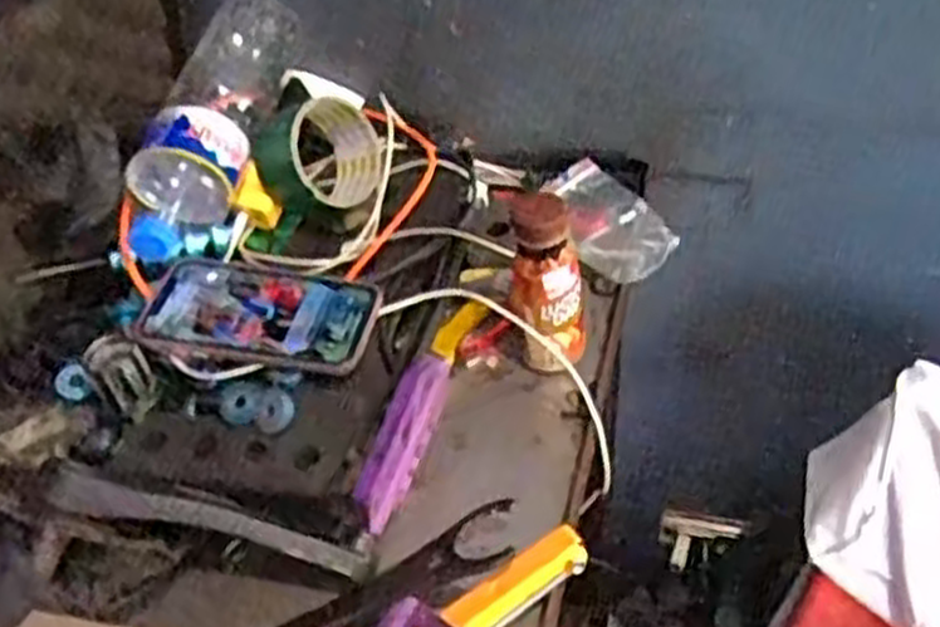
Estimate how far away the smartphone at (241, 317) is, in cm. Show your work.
Edge pixels: (148, 304), (371, 332)
True span parallel to the image plane ~ 15.7 cm
Span in the image = sqrt((371 - 148)**2 + (332 - 304)**2) = 225 px
Focal length ~ 1000 px
Depth = focal length * true span / span in the image = 1000 * 15.7 / 225 = 69.8 cm
